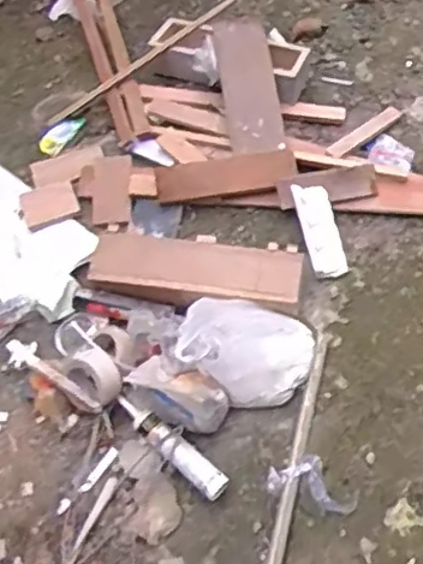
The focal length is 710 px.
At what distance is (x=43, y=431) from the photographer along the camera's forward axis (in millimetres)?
1589

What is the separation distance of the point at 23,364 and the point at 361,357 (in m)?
0.734

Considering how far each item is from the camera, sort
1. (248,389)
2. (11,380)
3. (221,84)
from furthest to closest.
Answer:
(221,84), (11,380), (248,389)

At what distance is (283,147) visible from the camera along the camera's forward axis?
1812 mm

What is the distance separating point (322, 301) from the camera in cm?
163.1

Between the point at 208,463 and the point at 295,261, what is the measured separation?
46.8 cm

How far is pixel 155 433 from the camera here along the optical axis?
1487 millimetres

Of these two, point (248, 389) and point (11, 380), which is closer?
point (248, 389)

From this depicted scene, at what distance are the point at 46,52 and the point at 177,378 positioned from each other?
1.381m

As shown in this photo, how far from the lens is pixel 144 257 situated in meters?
1.696

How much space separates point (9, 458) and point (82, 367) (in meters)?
0.253

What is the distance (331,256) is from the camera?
1657 millimetres

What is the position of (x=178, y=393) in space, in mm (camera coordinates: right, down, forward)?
(-57, 210, 1398)

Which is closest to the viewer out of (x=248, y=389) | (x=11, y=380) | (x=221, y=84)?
(x=248, y=389)

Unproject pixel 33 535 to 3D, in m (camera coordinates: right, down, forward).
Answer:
(-0.337, 0.489, 1.492)

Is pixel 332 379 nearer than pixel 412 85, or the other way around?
pixel 332 379

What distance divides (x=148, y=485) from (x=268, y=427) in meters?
0.262

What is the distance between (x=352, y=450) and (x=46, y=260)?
88.2cm

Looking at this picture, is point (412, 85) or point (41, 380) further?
point (412, 85)

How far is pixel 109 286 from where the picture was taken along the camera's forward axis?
1652mm

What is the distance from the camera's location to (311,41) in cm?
207.0

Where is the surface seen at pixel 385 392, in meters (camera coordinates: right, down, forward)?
(0.378, 0.238, 1.521)

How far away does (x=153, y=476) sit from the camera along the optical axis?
146.9cm
